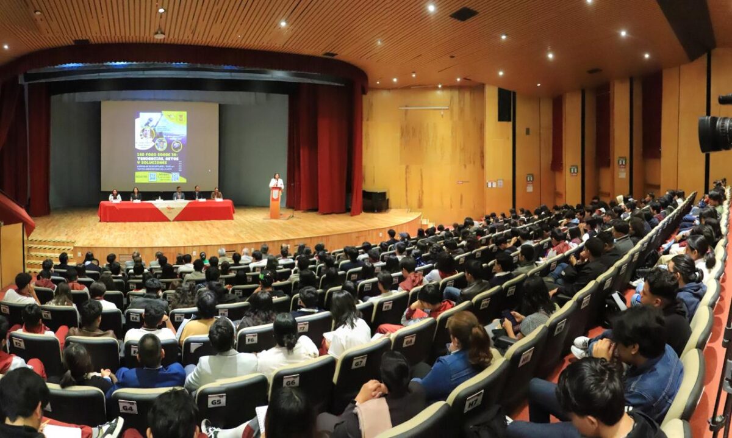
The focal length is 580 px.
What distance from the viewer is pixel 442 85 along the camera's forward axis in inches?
687

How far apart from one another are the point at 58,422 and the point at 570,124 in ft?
53.2

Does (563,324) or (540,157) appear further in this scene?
(540,157)

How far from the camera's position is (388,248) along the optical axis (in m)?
8.81

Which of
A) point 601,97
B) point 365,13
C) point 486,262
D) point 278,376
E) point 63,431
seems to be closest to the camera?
point 63,431

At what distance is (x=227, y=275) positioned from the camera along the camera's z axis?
6.99m

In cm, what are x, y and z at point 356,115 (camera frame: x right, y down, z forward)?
(-25, -278, 1566)

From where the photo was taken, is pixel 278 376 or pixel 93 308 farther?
pixel 93 308

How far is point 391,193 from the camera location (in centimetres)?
1797

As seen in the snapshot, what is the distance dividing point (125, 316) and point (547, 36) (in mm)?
8809

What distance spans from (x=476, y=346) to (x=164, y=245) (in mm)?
9236

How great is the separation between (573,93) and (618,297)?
45.7ft

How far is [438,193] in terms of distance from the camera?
17.9 metres

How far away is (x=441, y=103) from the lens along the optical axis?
57.9 feet

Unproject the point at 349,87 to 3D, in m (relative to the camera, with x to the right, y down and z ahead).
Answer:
(-0.46, -3.61, 15.97)

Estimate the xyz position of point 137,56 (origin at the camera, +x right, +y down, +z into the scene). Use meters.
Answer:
(-4.59, -3.27, 11.70)

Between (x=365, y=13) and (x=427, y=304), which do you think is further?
(x=365, y=13)

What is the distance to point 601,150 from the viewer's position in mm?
15852

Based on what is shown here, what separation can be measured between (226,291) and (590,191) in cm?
1318

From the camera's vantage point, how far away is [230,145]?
63.2 ft

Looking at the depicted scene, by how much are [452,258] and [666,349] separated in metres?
3.42

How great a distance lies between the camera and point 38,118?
15836 millimetres

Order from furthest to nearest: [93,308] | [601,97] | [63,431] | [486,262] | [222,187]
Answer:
[222,187] > [601,97] > [486,262] > [93,308] > [63,431]
